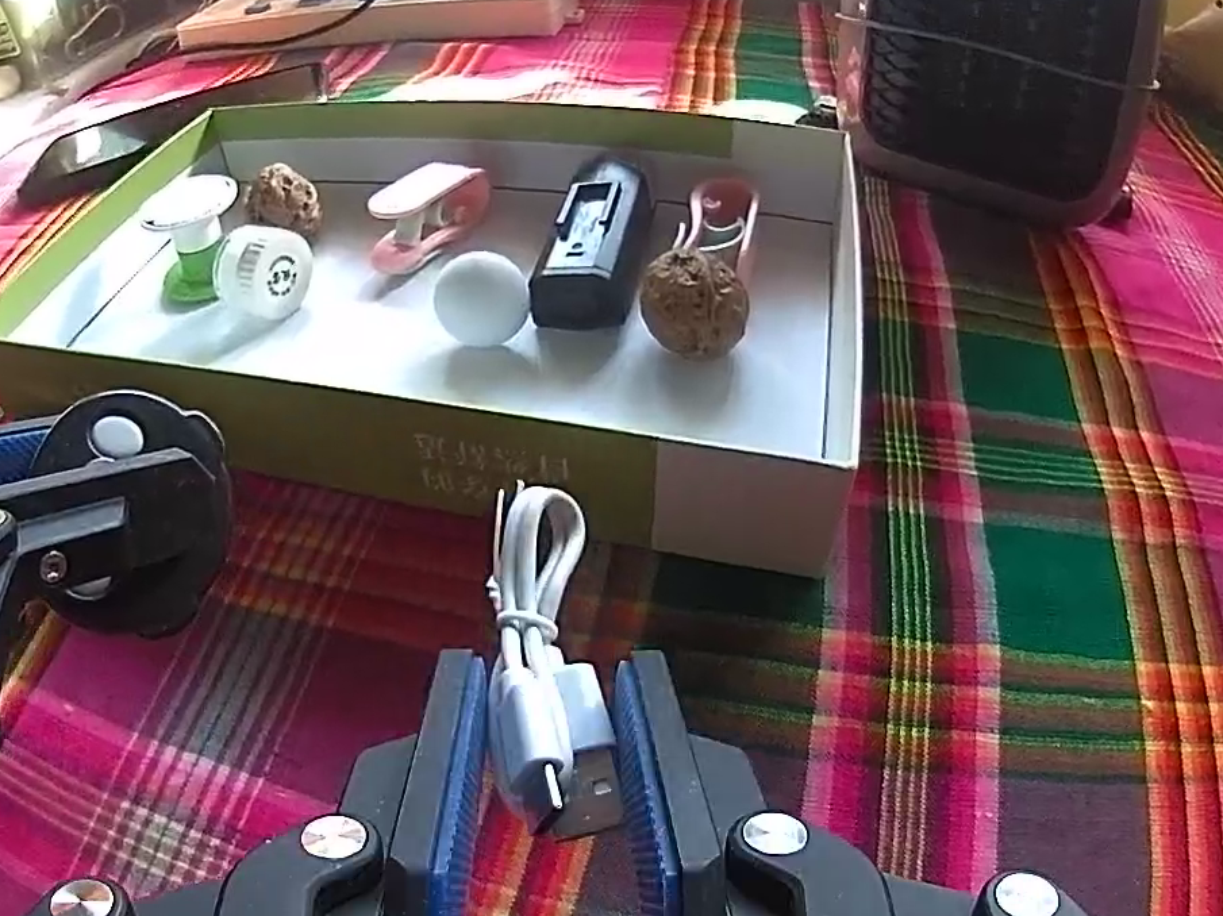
Picture this frame reflected across its vertical center line. On which side of the walnut seen at (693, 301), left or right, does the pink clip seen at (430, 204) land?
right

If the camera image is displayed rotated a half-turn, which side, right or left, would the walnut seen at (693, 301) be on relative to the pink clip seen at (430, 204)?
left

